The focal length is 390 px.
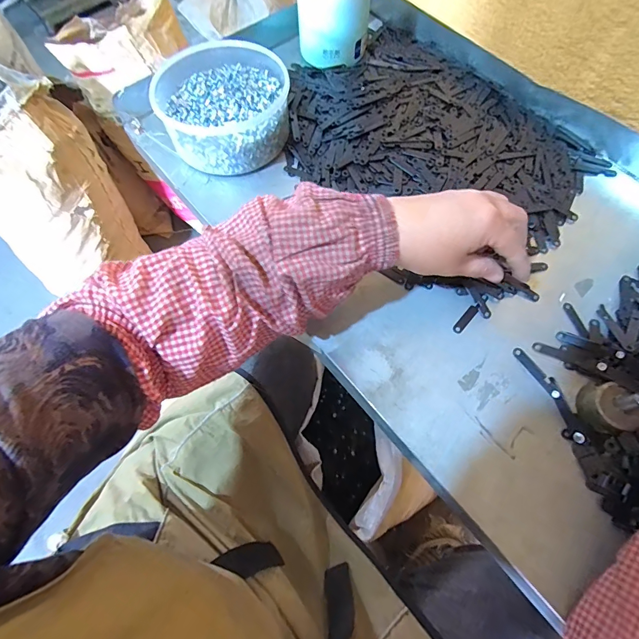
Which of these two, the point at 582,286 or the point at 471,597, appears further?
the point at 471,597

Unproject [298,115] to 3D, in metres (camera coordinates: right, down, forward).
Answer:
(-0.026, -0.256, 0.485)

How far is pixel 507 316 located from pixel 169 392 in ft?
1.017

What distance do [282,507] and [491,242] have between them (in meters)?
0.398

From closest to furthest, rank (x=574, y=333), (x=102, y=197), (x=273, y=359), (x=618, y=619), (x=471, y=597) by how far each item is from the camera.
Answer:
(x=618, y=619) < (x=574, y=333) < (x=471, y=597) < (x=273, y=359) < (x=102, y=197)

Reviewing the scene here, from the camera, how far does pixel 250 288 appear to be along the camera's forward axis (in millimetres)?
285

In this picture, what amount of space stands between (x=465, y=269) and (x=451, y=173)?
0.465 feet

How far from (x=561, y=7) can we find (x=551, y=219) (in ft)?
3.292

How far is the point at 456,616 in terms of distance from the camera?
0.422 m

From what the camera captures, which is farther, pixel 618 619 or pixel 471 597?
pixel 471 597

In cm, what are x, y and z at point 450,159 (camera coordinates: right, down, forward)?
(14.1, -17.1, 41.4)

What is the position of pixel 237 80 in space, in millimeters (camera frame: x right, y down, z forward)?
(-97, -281, 455)

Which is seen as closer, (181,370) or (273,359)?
(181,370)

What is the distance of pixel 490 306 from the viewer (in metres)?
0.372

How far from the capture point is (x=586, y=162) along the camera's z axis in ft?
1.445

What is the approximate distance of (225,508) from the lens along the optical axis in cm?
45.0

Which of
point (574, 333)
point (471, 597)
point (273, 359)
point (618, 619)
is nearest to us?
point (618, 619)

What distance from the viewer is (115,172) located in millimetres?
1280

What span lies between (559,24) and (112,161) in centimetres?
136.0

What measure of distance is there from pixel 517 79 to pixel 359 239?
1.243 feet

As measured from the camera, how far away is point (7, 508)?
0.607 feet

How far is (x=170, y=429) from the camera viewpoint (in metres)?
0.512

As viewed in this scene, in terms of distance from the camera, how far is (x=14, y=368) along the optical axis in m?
0.207
